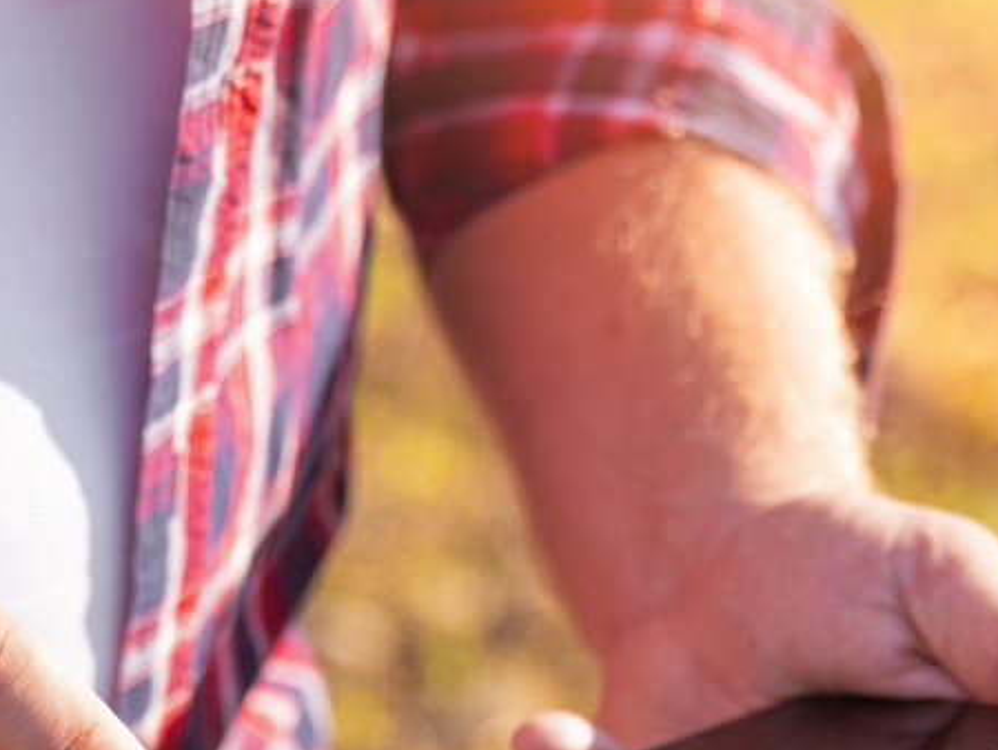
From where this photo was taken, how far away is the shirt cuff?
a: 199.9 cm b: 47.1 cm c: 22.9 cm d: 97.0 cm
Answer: d
